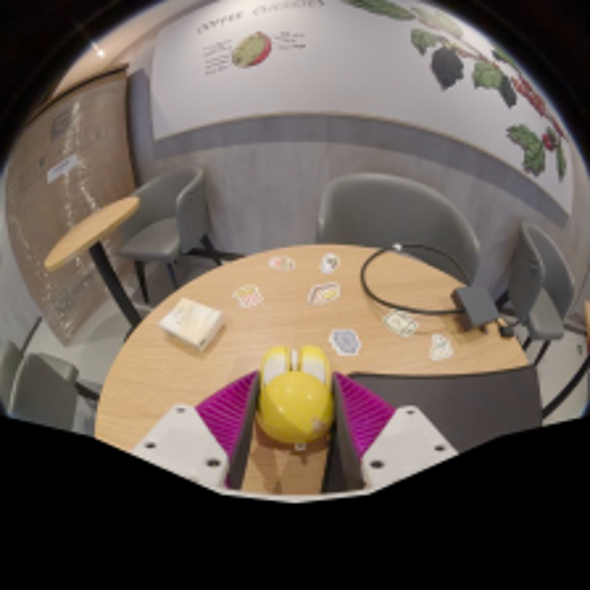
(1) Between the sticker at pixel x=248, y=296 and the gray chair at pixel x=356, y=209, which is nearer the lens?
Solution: The sticker
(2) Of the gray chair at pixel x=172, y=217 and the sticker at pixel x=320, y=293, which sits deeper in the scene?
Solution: The gray chair
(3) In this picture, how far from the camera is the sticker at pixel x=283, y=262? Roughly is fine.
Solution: 34 centimeters
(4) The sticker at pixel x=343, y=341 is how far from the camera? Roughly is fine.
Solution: 24 centimeters
